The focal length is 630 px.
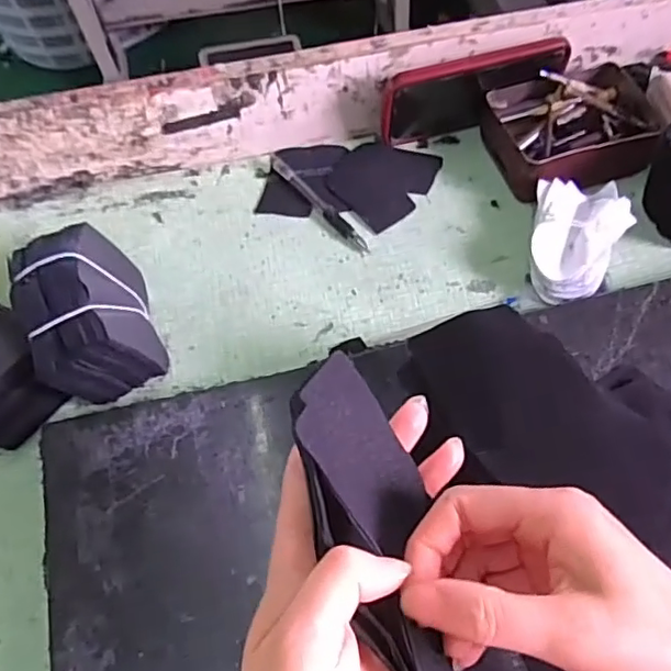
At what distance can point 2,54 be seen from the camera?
83.65 inches

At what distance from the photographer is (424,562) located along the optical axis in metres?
0.241

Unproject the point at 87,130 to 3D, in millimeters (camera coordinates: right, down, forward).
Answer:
(-198, -163, 542)

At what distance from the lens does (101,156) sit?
1.863 ft

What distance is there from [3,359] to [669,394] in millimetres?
445

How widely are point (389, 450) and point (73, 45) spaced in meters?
2.068

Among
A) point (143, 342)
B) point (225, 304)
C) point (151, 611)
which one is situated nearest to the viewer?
point (151, 611)

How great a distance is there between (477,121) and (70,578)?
18.92 inches

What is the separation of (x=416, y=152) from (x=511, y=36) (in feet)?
0.394

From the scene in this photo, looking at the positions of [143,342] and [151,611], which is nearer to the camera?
[151,611]

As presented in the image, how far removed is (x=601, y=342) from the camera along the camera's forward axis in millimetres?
440

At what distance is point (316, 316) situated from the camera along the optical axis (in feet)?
1.637

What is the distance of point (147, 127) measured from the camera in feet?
1.809

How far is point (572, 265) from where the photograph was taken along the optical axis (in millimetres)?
469

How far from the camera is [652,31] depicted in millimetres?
568

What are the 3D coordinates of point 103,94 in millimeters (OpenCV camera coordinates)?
(-177, -184, 523)

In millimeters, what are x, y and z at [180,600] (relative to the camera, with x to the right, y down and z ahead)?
(-90, 155, 369)

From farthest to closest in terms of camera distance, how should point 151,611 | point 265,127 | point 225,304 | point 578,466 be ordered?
1. point 265,127
2. point 225,304
3. point 151,611
4. point 578,466

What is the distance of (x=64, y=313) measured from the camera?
429mm

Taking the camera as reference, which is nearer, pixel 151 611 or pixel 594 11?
pixel 151 611

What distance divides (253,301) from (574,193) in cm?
27.4

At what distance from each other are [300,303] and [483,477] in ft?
0.766
